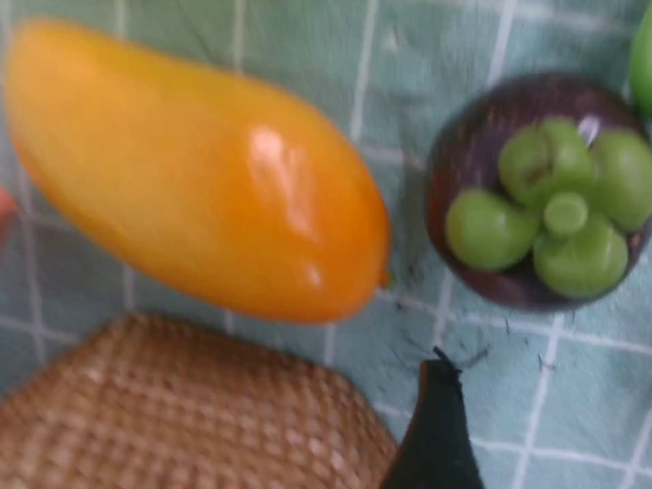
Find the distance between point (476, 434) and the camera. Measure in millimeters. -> 225 mm
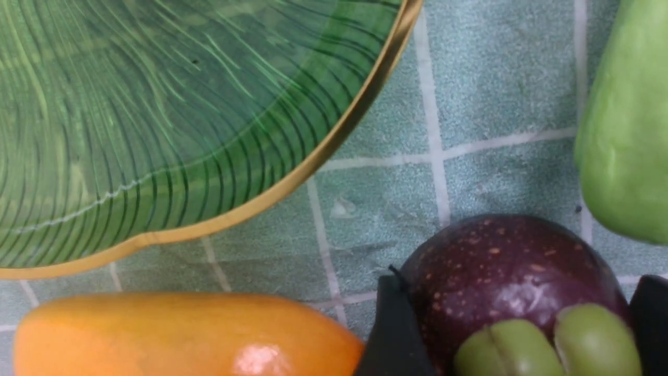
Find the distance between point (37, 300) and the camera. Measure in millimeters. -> 189 mm
